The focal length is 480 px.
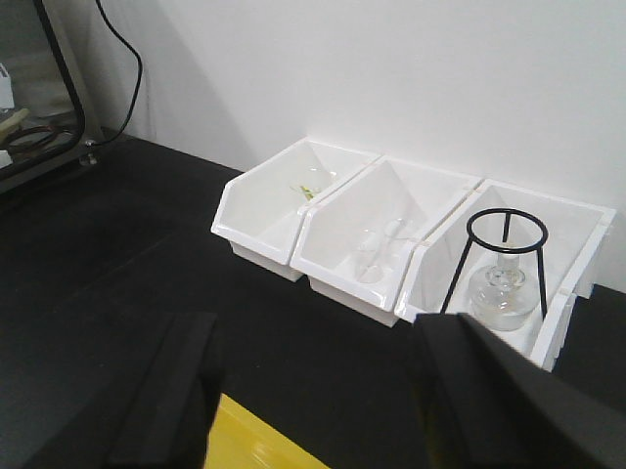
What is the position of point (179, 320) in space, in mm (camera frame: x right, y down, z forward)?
(-29, 22, 105)

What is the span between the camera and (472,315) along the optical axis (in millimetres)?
576

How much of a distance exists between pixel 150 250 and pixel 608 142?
657 mm

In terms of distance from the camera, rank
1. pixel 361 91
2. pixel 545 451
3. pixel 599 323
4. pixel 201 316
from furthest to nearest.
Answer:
pixel 361 91, pixel 599 323, pixel 201 316, pixel 545 451

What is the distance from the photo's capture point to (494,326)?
569 mm

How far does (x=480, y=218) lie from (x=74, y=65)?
87.6 cm

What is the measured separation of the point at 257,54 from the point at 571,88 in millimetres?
483

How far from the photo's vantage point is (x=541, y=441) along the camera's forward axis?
70mm

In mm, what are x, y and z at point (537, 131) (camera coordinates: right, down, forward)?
(266, -104, 579)

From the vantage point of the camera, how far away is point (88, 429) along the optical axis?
7.7 centimetres

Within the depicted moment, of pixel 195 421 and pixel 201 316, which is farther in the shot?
pixel 201 316

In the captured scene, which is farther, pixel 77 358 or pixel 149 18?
pixel 149 18

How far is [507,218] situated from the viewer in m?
0.561

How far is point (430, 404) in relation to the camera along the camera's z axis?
9.5 centimetres

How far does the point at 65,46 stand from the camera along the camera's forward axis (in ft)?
3.213

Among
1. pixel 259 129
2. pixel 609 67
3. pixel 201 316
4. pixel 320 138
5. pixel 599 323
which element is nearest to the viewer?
pixel 201 316

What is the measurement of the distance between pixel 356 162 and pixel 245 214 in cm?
19.1

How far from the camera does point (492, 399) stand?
0.084 metres

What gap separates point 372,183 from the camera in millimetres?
709

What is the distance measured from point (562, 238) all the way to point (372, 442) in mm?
338

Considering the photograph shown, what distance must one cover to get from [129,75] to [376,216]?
0.688m

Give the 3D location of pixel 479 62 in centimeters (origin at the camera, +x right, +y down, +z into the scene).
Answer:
(19.9, -18.7, 58.2)

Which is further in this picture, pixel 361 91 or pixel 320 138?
pixel 320 138
